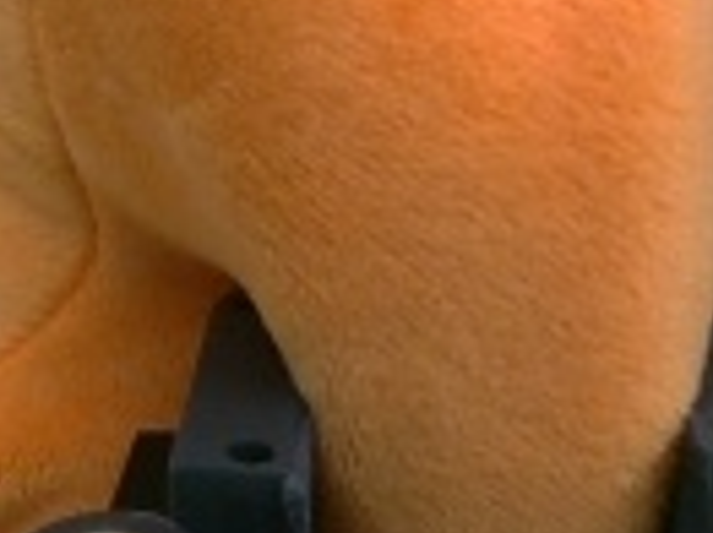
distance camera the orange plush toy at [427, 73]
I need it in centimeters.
Maybe 7.7 centimeters.
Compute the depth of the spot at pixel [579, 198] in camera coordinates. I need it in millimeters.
78 millimeters.
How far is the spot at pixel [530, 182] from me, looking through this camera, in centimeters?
7.7 centimeters from the camera.
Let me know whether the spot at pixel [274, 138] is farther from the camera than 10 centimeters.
No.
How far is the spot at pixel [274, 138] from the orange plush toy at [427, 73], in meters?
About 0.011 meters apart.
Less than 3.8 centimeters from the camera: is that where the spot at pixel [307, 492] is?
No.
